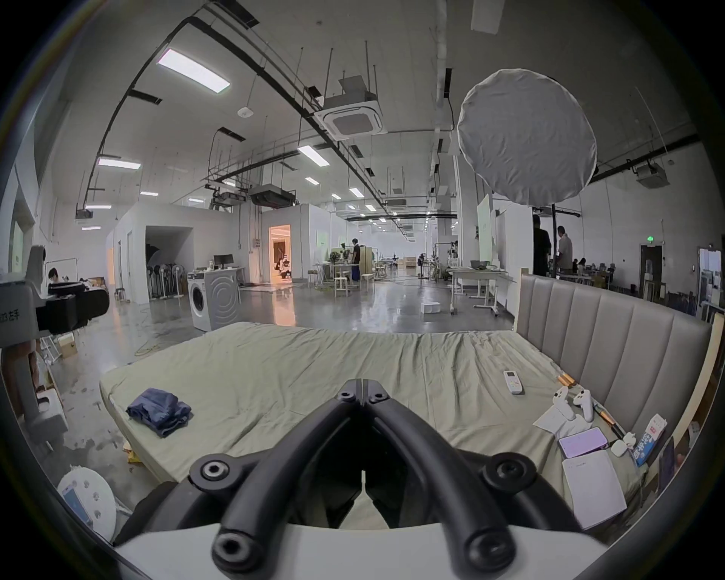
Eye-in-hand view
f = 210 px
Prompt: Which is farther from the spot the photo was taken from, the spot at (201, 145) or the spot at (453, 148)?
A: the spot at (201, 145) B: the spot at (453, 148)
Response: A

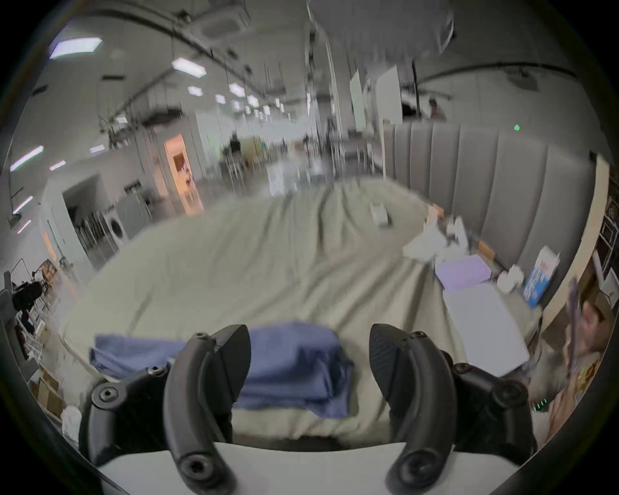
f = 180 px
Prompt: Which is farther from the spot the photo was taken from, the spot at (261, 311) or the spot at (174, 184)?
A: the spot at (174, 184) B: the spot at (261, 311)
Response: A

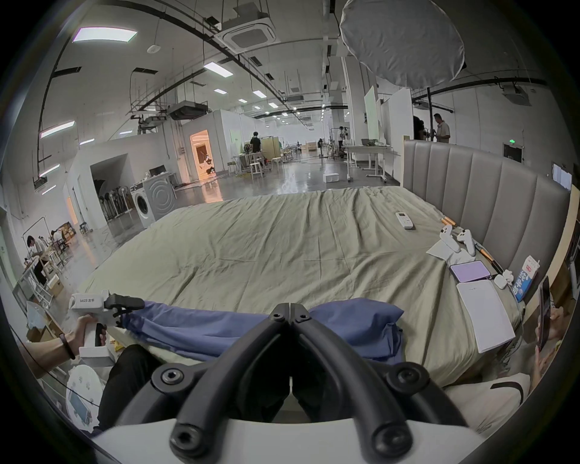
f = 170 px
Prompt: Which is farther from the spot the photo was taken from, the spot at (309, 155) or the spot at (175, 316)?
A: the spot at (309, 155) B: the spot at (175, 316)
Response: A

